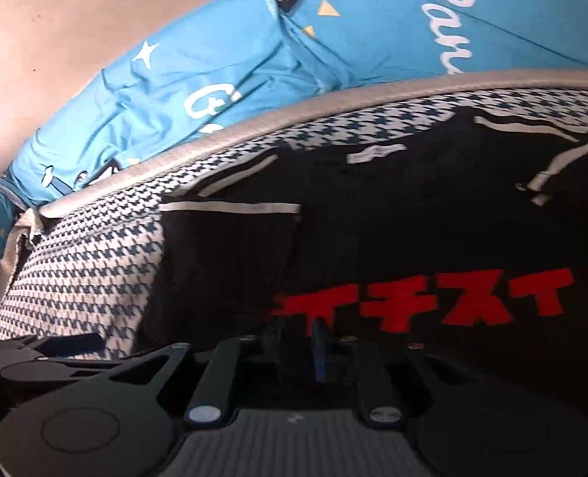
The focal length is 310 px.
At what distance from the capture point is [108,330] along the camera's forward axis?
0.758ft

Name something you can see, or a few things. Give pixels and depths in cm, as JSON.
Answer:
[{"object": "black T-shirt", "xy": [415, 229], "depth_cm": 17.5}, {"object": "white neck label", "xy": [374, 153], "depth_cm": 22.3}]

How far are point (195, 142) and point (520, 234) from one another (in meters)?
0.349

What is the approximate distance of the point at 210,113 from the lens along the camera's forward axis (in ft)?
1.096

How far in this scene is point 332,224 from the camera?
197mm

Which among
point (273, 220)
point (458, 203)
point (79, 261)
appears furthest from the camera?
point (79, 261)

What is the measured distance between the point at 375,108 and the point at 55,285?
1.417ft

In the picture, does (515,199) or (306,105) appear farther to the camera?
(306,105)

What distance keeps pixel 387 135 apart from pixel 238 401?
0.773 feet

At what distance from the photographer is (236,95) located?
319mm

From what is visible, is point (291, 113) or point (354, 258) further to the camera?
point (291, 113)

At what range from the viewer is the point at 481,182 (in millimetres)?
176

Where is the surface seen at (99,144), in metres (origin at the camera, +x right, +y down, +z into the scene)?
(-0.289, -0.144, 0.377)

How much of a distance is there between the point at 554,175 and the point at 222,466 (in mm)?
241

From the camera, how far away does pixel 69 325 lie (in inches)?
10.16

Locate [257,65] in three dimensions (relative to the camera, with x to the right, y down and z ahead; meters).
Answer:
(-0.040, -0.191, 0.299)

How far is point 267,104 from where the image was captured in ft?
1.064

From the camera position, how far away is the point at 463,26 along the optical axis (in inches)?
9.40
